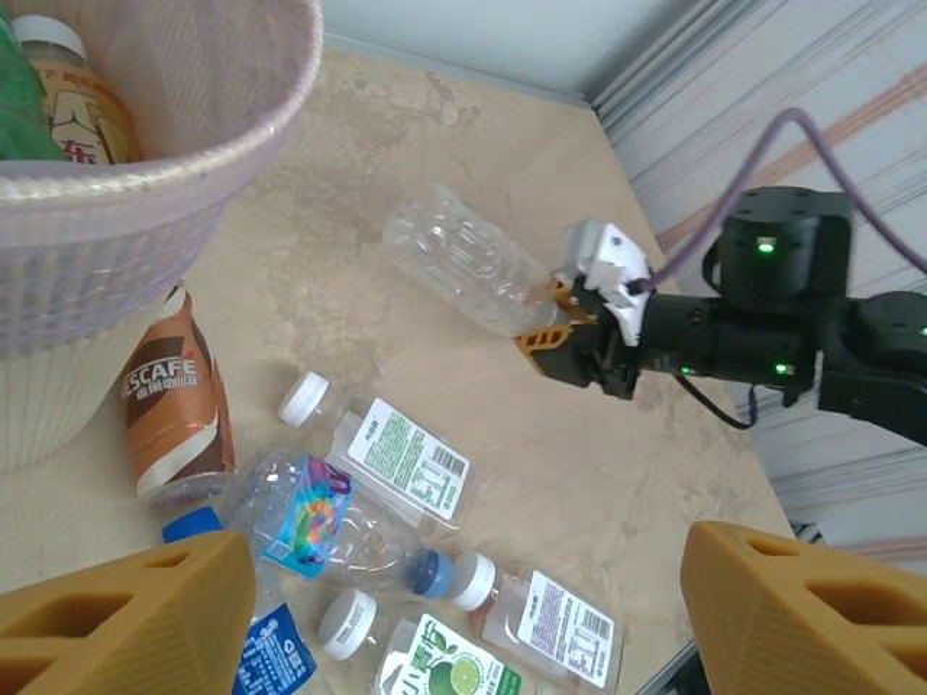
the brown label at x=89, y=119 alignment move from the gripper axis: Left by 6.1 inches, up by 2.1 inches.
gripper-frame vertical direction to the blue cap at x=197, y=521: Down.
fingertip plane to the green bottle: 4.5 inches.
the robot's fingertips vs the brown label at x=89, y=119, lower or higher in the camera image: Lower.
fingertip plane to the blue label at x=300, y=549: 7.1 inches.
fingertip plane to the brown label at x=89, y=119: 7.1 inches.
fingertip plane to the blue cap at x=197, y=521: 6.8 inches.
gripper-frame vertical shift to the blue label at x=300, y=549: Down by 7.4 inches.
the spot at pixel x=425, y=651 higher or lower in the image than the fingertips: Lower.
